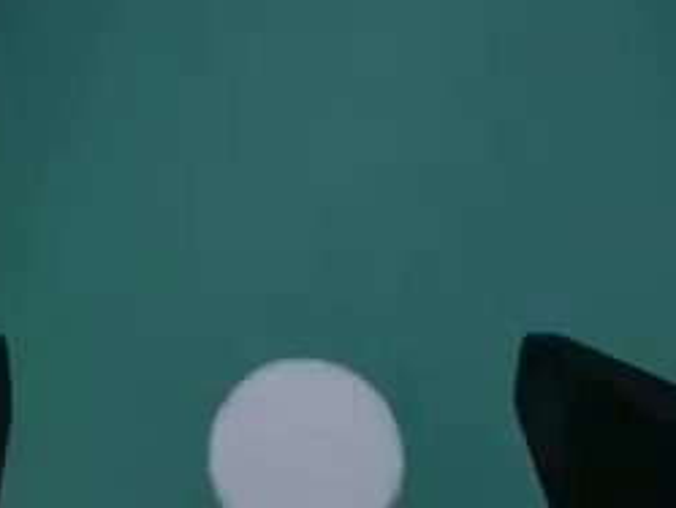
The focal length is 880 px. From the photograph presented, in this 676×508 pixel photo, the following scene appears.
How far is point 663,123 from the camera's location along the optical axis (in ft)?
0.77

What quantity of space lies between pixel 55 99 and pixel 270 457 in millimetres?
133

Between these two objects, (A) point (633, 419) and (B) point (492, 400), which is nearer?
(A) point (633, 419)

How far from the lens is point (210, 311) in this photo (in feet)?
0.73

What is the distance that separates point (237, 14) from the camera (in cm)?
24.1

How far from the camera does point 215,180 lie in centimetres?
23.0

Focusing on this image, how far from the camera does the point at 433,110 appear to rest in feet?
0.77

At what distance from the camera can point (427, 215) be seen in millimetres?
228

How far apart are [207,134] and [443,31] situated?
0.226 feet

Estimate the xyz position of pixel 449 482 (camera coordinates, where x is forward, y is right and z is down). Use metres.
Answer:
(0.213, 0.025, 0.053)

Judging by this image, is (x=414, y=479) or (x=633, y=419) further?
(x=414, y=479)

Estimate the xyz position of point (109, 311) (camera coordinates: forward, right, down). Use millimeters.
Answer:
(221, -59, 15)

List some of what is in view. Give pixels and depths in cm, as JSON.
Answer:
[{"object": "small bottle", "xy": [308, 457], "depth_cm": 14.9}]

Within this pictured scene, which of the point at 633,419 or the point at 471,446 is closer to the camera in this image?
the point at 633,419

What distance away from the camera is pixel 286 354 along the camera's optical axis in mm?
219

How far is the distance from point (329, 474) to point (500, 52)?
0.14m

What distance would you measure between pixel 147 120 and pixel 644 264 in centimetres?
13.0

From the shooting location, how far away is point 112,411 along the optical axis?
21.5cm
